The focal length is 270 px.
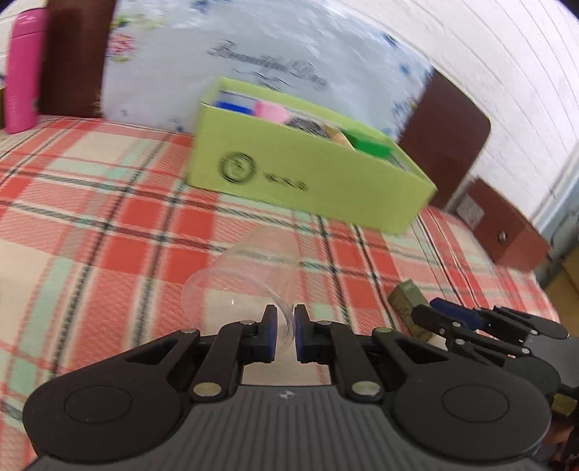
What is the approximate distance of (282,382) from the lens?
0.508ft

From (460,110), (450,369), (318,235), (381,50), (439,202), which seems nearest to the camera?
(450,369)

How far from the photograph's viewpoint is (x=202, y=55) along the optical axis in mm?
284

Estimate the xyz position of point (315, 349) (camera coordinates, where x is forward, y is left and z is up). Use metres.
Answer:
(0.091, -0.011, -0.037)

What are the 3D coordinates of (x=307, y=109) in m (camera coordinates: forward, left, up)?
(0.355, -0.032, 0.196)

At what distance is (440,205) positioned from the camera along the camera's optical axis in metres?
0.520

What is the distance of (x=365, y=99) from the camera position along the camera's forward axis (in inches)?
13.99

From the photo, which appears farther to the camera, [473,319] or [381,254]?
[381,254]

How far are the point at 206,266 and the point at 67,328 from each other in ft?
0.376

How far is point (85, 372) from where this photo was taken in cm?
5.3

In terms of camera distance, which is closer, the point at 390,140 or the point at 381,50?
the point at 381,50

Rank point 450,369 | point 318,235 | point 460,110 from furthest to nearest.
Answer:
point 460,110 > point 318,235 > point 450,369

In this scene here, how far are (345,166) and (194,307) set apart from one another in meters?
0.192

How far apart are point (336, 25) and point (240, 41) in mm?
133

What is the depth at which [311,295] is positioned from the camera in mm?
215

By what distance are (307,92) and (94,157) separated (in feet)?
0.964

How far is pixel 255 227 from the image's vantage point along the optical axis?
24.9 cm

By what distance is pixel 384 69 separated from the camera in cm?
32.2

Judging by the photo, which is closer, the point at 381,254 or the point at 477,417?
the point at 477,417

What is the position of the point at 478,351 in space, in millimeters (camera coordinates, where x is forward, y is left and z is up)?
(126, -120, -66)

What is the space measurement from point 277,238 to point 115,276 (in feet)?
0.472

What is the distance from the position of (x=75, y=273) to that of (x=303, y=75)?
357mm

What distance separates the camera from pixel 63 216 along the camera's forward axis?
0.168 meters
